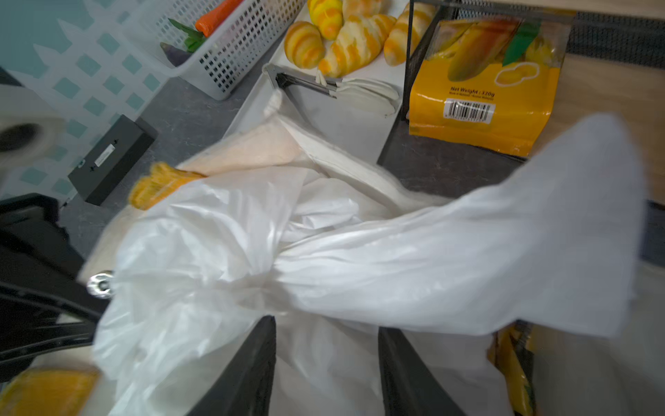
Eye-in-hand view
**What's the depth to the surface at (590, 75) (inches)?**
11.0

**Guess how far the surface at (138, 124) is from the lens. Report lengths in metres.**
0.512

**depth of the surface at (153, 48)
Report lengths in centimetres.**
47.0

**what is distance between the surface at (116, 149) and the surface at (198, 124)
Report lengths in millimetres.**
172

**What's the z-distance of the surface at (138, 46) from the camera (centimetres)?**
42.5

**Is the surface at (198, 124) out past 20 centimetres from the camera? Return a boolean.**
true

